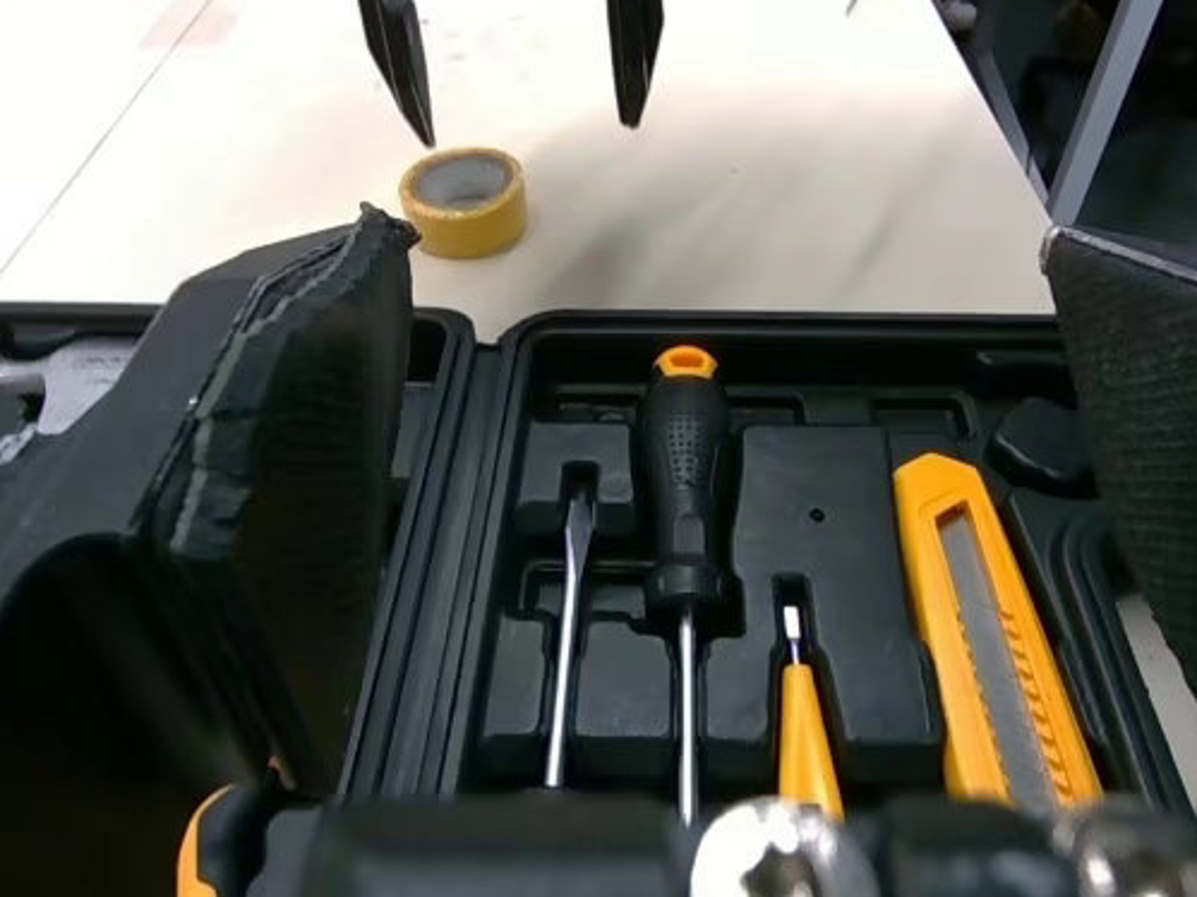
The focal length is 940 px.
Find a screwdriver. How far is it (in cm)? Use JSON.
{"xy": [682, 418], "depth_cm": 26.0}
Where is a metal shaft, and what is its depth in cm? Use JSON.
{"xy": [687, 627], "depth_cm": 21.8}
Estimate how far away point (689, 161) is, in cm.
42.9
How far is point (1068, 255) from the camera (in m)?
0.094
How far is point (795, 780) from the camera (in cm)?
19.4
